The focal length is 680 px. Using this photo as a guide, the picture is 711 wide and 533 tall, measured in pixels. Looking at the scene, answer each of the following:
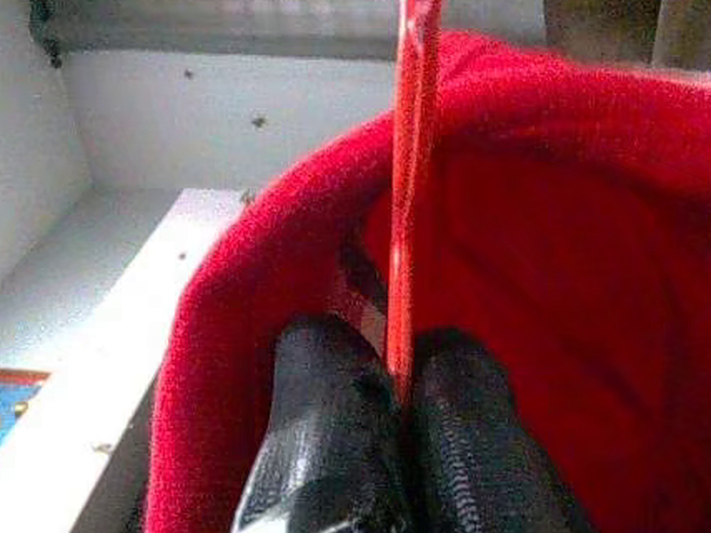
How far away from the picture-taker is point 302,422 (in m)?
0.066

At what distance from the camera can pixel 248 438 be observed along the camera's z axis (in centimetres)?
9.2

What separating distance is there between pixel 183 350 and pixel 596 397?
9.6 centimetres

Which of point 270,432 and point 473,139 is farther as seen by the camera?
point 473,139

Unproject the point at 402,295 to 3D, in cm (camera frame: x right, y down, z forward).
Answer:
(0.6, 0.4, 8.6)

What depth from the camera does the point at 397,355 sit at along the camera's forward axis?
82 millimetres

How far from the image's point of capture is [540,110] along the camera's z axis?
92 mm

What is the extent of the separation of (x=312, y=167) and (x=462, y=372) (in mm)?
36

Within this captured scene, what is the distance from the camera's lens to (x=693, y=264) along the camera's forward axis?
0.123 m

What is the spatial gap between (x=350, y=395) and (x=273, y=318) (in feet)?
0.089

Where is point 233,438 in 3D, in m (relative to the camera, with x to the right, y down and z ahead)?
(-0.016, 0.023, 0.091)

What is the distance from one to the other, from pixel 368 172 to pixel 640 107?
38mm

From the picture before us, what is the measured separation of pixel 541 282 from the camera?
13.5cm

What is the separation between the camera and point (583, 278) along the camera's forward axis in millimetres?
134

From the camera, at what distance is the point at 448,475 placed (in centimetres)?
6.4
